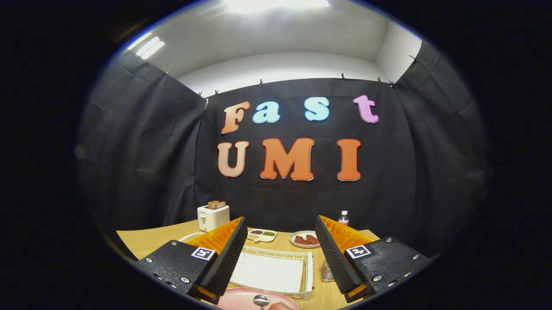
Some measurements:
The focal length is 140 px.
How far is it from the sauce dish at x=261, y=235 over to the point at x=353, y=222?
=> 54.2 centimeters.
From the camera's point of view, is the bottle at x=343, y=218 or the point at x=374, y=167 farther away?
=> The point at x=374, y=167.
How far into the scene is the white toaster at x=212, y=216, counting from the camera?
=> 58.0 centimeters.
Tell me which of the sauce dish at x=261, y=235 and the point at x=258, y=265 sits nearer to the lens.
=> The point at x=258, y=265.
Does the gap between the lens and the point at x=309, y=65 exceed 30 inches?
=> Yes.
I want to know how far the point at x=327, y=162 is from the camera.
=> 81.5 centimeters.
